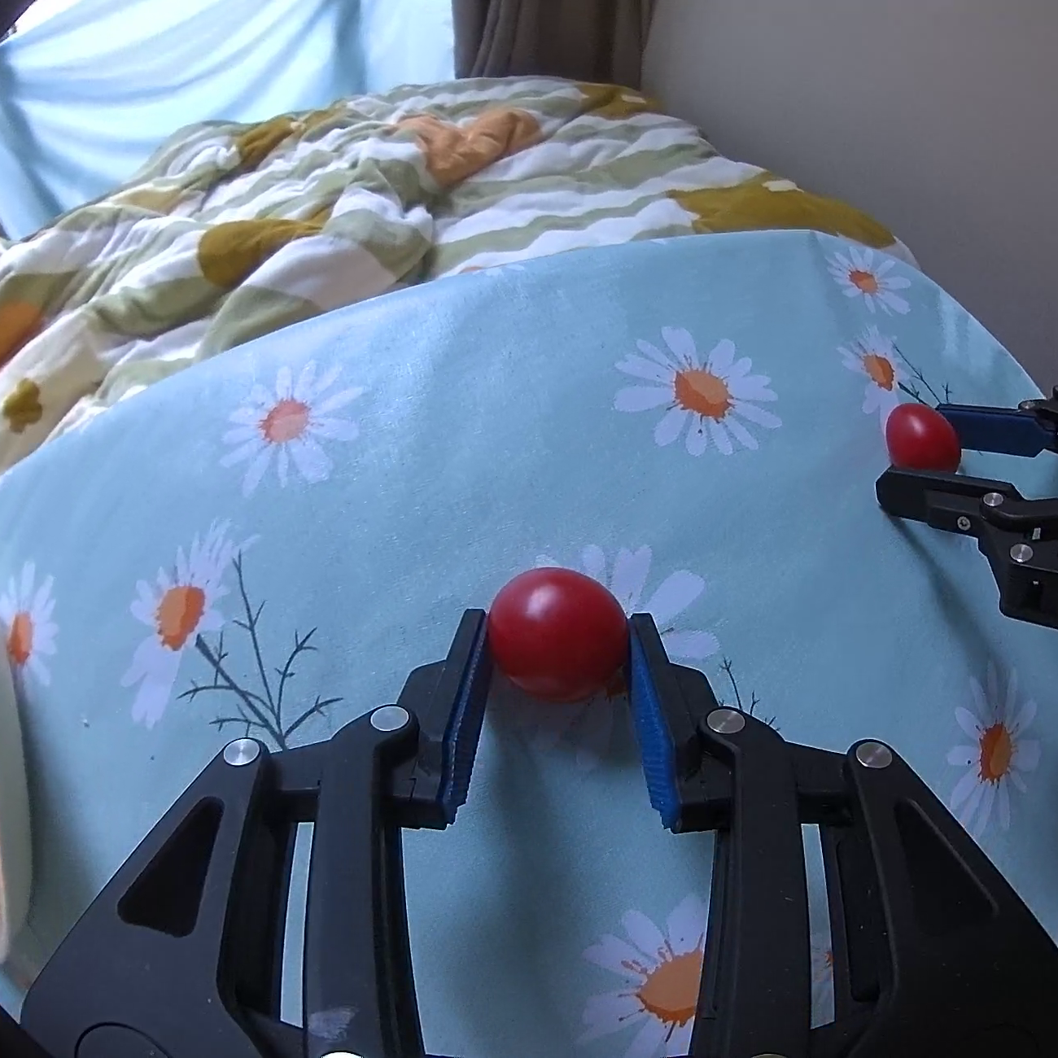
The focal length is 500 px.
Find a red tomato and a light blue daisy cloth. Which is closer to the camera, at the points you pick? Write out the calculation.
Red tomato: at (560, 637), depth ≈ 10.4 cm
Light blue daisy cloth: at (279, 531), depth ≈ 13.6 cm
Depths: 10.4 < 13.6
Closer: red tomato
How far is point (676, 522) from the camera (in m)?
0.148
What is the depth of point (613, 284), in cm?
19.7
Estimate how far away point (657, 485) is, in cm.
15.3
